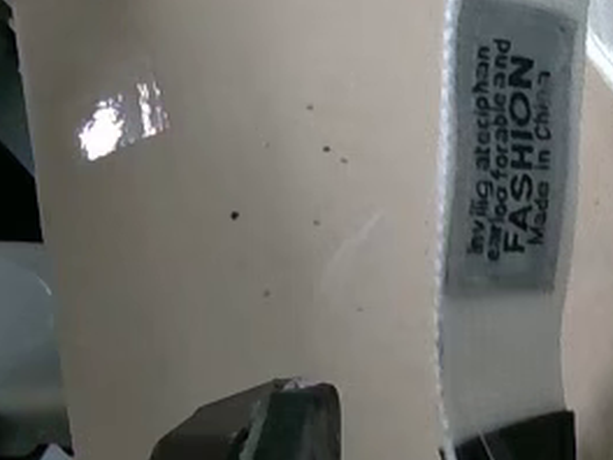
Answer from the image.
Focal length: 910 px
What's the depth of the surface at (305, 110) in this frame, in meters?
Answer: The surface at (305, 110) sits about 0.181 meters away.
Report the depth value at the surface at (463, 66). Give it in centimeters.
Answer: 10.3 centimeters.
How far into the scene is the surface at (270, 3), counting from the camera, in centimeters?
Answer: 20.1 centimeters from the camera.
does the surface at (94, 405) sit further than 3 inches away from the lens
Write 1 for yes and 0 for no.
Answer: 1
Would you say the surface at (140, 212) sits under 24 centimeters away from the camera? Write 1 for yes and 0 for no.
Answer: 1
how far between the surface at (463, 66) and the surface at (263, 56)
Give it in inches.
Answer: Around 3.8 inches.
